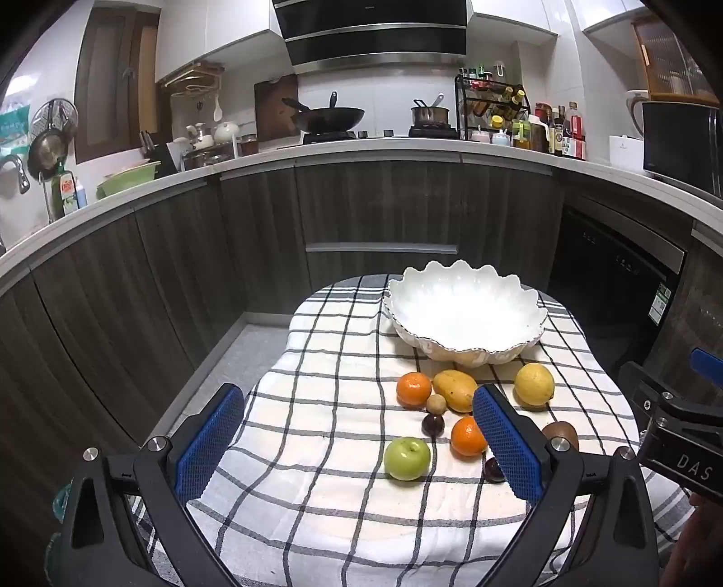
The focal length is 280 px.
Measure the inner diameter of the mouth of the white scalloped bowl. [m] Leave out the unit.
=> 0.267
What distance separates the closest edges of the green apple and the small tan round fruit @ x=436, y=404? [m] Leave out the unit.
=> 0.067
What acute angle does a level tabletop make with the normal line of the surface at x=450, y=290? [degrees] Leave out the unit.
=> 46
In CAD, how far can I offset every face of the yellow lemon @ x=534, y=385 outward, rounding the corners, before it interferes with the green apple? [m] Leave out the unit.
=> 0.158
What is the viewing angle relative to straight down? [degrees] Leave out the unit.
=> 62
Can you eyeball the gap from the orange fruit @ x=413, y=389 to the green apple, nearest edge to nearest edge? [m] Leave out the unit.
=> 0.074
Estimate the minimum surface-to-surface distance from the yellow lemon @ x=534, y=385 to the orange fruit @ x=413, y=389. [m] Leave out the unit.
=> 0.119
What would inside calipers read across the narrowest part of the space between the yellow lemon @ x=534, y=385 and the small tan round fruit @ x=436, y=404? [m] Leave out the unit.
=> 0.101
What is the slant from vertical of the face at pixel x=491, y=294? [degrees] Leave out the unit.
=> 43
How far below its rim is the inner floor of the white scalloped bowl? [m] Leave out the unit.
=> 0.061
